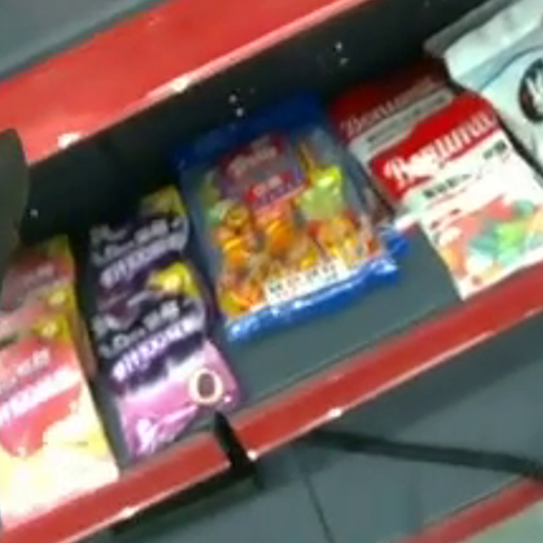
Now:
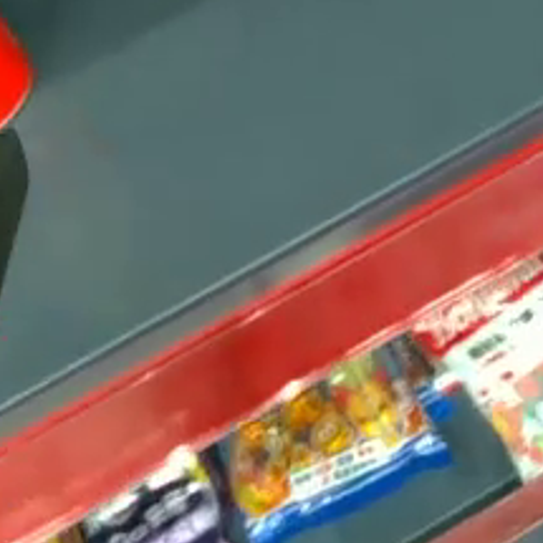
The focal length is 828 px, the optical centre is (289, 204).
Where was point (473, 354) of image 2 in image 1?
[427, 195]
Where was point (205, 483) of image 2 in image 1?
[196, 295]
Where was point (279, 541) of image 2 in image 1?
[252, 338]
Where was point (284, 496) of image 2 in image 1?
[259, 301]
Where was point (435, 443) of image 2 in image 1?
[388, 264]
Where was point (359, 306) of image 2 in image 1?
out of view
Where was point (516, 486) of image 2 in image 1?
[457, 304]
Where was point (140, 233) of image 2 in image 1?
out of view
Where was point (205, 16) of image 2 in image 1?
out of view
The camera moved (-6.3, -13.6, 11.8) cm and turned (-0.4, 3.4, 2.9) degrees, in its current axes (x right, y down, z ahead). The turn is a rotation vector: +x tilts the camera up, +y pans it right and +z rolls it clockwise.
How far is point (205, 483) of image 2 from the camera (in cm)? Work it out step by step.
In image 1: (196, 295)
Lens distortion: small
Corrected for the turn = (196, 295) rotated by (0.4, -3.4, -2.9) degrees = (151, 296)
Disparity in y = 296 − 483 = -187 px
Pixels from centre = 296 − 204 = 92 px
Depth = (focal length × move down − pixels from centre × move ahead) ÷ disparity = (828 × (-13.6) − 92 × 11.8) ÷ (-187) = (-11260.8 − 1085.6) ÷ (-187) = -12346.4 ÷ (-187) = 66.0 cm
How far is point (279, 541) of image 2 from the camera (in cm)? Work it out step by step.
In image 1: (252, 338)
Lens distortion: small
Corrected for the turn = (252, 338) rotated by (0.4, -3.4, -2.9) degrees = (209, 336)
Disparity in y = 336 − 541 = -205 px
Pixels from centre = 336 − 204 = 132 px
Depth = (focal length × move down − pixels from centre × move ahead) ÷ disparity = (828 × (-13.6) − 132 × 11.8) ÷ (-205) = (-11260.8 − 1557.6) ÷ (-205) = -12818.4 ÷ (-205) = 62.5 cm
